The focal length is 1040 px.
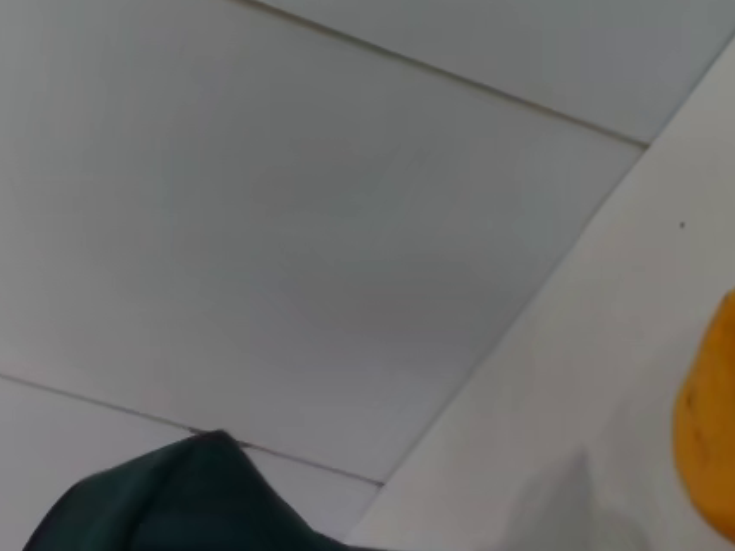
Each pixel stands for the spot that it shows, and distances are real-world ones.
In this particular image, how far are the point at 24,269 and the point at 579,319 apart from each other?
0.336 metres

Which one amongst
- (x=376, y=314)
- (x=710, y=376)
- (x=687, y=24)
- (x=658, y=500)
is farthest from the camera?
(x=376, y=314)

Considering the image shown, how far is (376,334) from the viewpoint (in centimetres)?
64.3

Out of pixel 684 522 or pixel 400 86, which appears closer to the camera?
pixel 684 522

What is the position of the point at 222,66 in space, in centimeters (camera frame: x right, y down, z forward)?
(-7.0, -10.1, 50.0)

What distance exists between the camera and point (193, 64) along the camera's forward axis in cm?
50.1

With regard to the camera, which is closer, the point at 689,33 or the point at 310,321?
the point at 689,33

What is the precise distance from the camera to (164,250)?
1.995 feet

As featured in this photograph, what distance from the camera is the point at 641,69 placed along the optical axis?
47.3cm

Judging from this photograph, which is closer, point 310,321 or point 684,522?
point 684,522

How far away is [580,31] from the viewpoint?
18.17 inches

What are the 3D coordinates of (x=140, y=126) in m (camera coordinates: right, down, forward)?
(-0.117, -0.077, 0.536)

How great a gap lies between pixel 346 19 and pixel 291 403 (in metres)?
0.319

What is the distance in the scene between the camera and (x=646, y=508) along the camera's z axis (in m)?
0.395

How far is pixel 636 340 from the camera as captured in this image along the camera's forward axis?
0.450 metres

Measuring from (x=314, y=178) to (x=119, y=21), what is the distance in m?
0.128

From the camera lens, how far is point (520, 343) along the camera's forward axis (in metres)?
0.593

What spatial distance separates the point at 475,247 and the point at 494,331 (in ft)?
0.238

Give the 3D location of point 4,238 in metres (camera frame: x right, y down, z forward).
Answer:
(-0.214, -0.022, 0.618)

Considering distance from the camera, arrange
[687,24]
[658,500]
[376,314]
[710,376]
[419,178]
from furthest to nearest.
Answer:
[376,314]
[419,178]
[687,24]
[658,500]
[710,376]

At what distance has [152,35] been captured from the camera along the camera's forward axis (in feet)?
1.609

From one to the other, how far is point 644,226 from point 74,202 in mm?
311

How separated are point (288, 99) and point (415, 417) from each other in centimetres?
27.6
